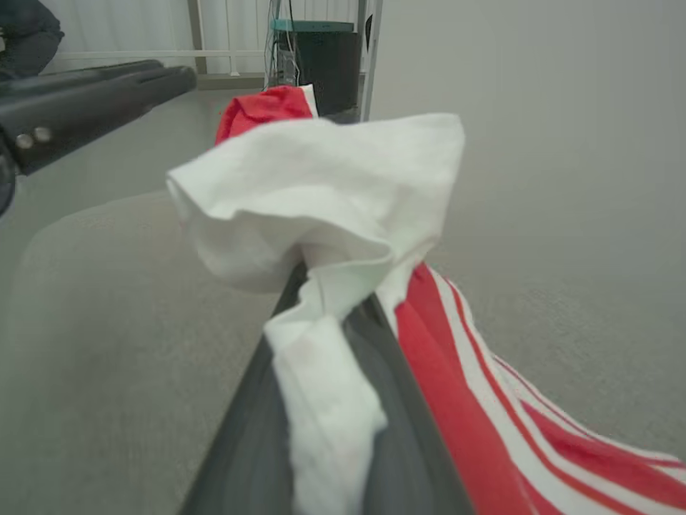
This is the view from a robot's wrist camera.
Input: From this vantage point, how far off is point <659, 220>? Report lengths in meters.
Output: 0.494 m
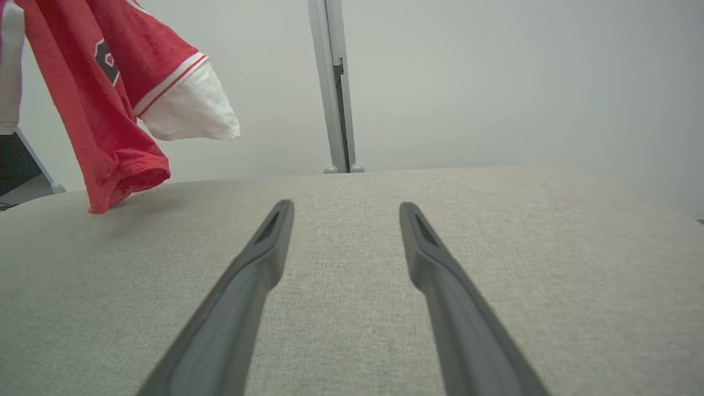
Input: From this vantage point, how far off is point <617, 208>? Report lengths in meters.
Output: 0.269 m
